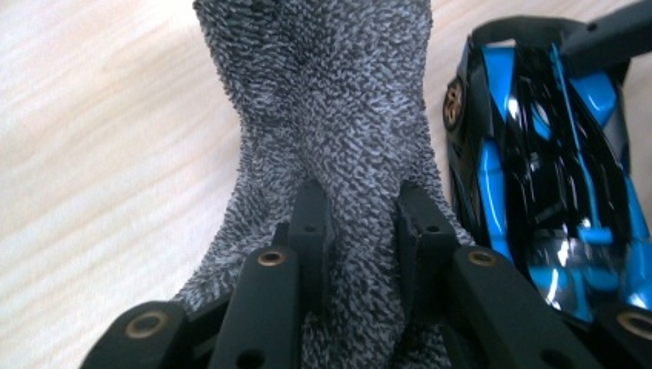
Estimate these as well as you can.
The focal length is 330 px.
* **range delta the surface at column 551, row 269 minus the grey terry cloth located at column 331, row 100:** 3 centimeters
